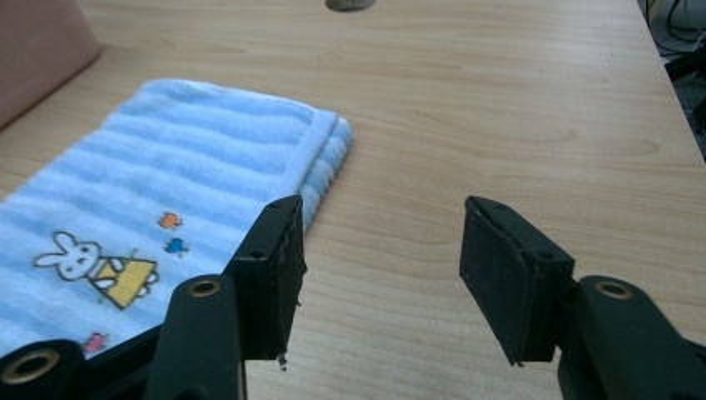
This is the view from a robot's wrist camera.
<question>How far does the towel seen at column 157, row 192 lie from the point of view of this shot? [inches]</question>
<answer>7.4</answer>
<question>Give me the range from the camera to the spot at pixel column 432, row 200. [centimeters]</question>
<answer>19.2</answer>
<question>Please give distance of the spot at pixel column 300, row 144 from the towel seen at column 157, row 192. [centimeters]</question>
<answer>7.9</answer>
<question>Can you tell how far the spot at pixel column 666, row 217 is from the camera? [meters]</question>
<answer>0.176</answer>
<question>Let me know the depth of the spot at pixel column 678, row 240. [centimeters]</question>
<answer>16.8</answer>
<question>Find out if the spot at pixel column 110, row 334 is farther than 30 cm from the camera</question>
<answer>No</answer>
